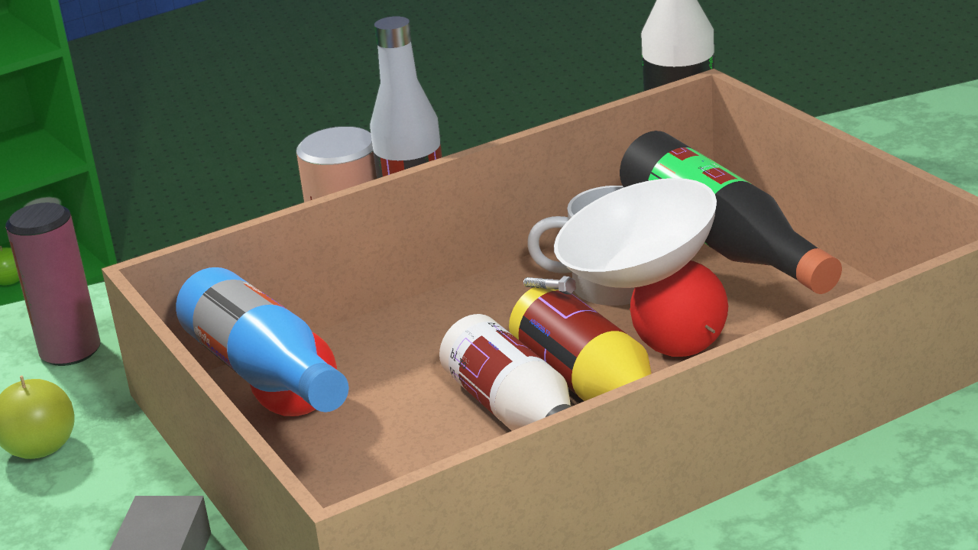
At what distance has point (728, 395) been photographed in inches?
45.73

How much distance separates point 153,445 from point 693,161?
0.487 m

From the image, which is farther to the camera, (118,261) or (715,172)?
(118,261)

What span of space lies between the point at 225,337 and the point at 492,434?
0.218m

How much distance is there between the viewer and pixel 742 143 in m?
1.549

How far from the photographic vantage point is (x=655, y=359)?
1360mm

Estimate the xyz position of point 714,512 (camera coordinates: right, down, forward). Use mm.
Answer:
(159, 168, 1187)

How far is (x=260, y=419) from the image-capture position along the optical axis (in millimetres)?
1334

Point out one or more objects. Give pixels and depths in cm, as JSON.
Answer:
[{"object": "bolt", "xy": [559, 285], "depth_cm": 131.5}]

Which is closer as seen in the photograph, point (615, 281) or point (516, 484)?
point (516, 484)

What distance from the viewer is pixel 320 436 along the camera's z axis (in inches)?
51.41

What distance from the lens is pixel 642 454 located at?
114.1cm

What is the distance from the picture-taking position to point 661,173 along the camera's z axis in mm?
1373

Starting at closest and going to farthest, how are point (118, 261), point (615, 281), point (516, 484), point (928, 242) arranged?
point (516, 484), point (615, 281), point (928, 242), point (118, 261)

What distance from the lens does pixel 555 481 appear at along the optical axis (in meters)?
1.109

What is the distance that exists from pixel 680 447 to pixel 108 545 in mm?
418

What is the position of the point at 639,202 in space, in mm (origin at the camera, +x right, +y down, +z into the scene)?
(122, -59, 1362)

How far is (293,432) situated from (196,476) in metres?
0.087
